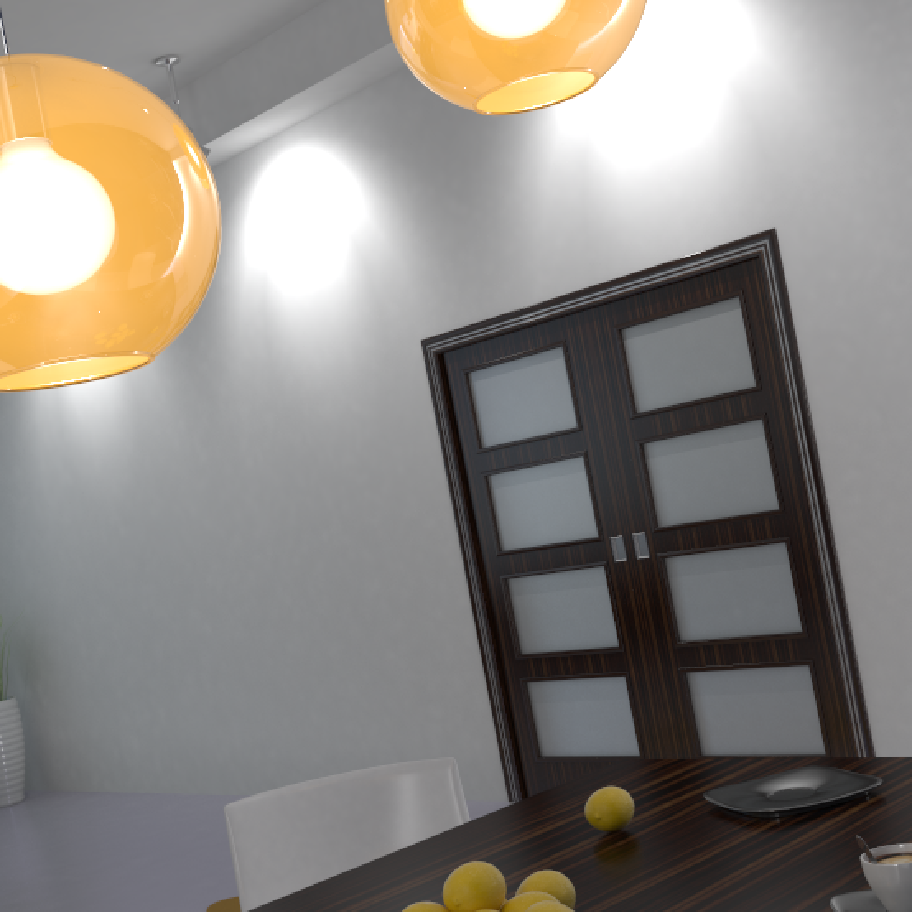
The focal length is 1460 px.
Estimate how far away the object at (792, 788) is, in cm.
225.8
